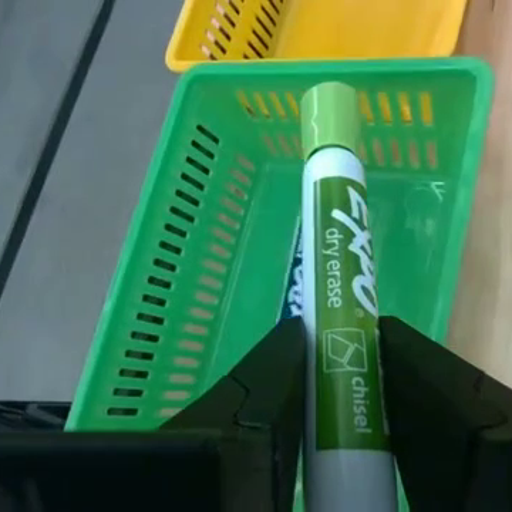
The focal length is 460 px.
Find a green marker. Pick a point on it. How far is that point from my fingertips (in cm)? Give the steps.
Where the fingertips would meet: at (344, 340), depth ≈ 11.0 cm
Green marker: at (350, 477), depth ≈ 7.9 cm
Forward = object depth - fingertip depth = 7.9 - 11.0 = -3.1 cm
Right of the fingertips ≈ -0.2 cm
Down from the fingertips ≈ 1.8 cm
Total distance = √(forward² + right² + down²) = √((-3.1)² + (-0.2)² + 1.8²) = 3.6 cm
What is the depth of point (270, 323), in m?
0.196
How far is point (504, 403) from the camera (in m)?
0.066
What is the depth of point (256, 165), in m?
0.208
